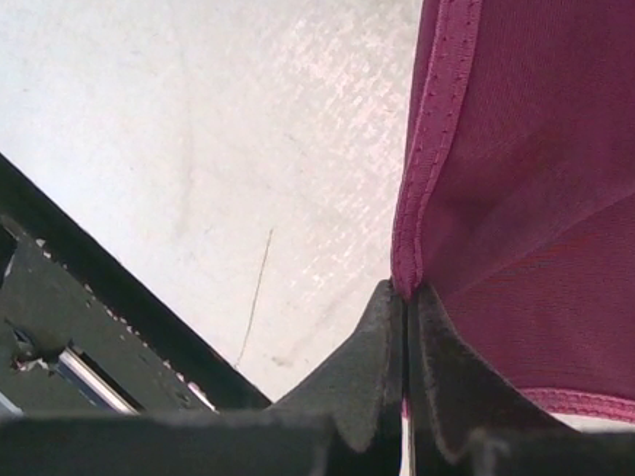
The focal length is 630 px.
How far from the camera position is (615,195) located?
0.508 ft

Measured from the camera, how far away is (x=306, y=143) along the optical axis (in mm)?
212

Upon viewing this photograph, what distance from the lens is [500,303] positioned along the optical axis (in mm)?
180

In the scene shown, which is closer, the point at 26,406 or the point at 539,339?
the point at 539,339

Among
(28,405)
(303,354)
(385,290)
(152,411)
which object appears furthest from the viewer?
(28,405)

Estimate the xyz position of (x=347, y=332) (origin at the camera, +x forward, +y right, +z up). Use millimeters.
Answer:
(241, 12, -36)

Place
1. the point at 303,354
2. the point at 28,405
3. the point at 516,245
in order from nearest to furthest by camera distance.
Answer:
the point at 516,245 < the point at 303,354 < the point at 28,405

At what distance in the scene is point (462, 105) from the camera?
0.16 metres

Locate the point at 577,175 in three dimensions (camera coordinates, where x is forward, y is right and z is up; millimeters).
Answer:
(155, 67, 16)

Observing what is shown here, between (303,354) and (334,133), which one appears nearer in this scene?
(334,133)

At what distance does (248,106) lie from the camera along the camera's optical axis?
0.710 ft

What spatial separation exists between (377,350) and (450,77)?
0.08 m

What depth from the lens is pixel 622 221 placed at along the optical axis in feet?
0.53

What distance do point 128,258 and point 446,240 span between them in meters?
0.16

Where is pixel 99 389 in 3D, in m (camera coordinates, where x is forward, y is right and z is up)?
(0.333, -0.106, -0.075)

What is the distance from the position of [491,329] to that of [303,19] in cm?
11.0

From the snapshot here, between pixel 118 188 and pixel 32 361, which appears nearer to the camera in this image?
pixel 118 188

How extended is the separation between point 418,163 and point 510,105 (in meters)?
0.03

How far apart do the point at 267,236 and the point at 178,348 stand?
86 millimetres

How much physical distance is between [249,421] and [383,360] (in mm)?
64

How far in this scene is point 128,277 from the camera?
293mm

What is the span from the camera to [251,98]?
0.703 ft

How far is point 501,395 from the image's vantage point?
0.265 ft
